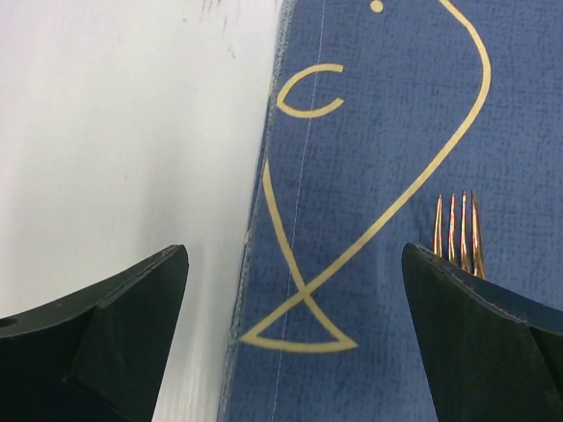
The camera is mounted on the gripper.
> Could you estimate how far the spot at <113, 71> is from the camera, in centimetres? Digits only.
20.5
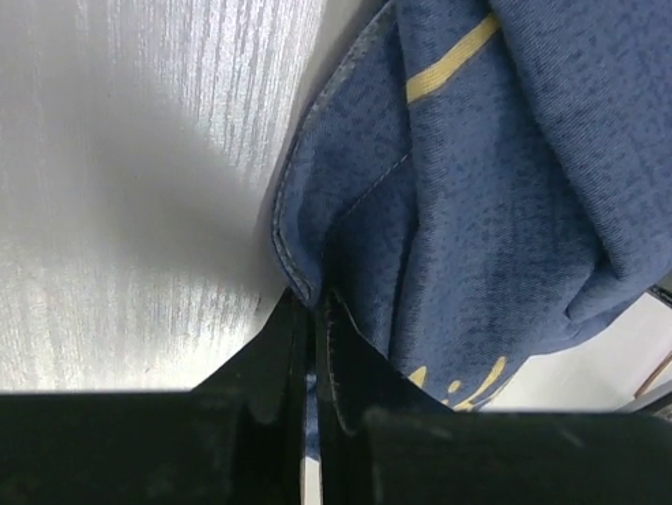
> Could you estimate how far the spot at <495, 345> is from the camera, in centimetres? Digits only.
14.2
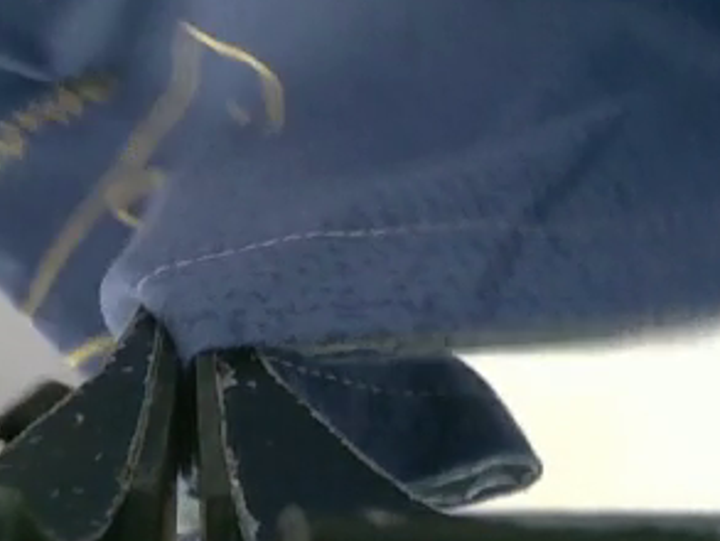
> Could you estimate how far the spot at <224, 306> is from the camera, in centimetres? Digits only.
12.5
